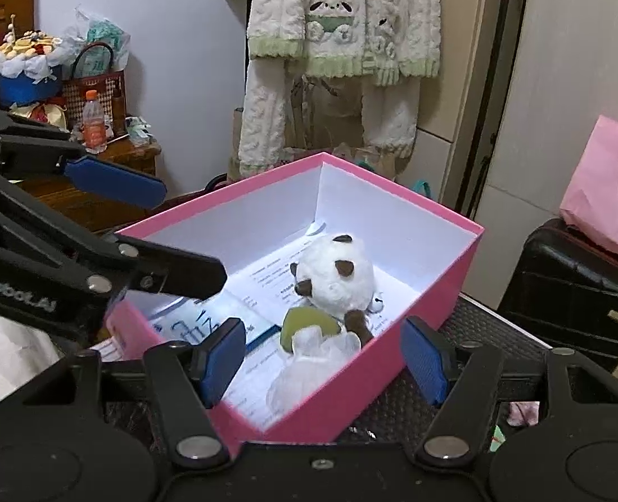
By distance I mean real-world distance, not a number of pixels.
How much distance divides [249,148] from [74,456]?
41.78 inches

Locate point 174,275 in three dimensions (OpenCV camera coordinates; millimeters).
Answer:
(-50, 9, 150)

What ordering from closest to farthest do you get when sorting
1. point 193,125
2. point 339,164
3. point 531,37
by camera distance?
point 339,164, point 531,37, point 193,125

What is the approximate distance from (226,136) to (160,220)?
1.389 meters

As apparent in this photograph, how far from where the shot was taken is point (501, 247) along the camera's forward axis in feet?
3.638

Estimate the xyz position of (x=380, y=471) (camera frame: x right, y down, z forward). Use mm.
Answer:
(10, 31, 53)

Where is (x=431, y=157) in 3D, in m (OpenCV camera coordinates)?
(0.394, -0.300, 1.298)

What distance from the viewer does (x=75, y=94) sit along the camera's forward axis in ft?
3.434

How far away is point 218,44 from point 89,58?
1.705 ft

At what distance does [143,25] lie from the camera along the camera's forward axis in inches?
46.53

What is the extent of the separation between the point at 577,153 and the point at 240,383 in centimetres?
94.7

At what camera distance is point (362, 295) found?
0.385 m

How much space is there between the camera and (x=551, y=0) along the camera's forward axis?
74.4 centimetres

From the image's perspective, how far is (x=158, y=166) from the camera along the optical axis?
4.966 ft

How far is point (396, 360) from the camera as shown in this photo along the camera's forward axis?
1.069 feet

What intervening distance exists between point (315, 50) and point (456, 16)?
473 mm

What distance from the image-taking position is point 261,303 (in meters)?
0.416

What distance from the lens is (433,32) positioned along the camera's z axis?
99.4 centimetres

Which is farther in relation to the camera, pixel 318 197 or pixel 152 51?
pixel 152 51

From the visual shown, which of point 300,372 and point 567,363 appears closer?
point 567,363

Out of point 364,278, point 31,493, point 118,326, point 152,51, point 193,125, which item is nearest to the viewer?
point 31,493

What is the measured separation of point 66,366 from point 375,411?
29.3 centimetres

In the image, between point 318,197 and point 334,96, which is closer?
point 318,197
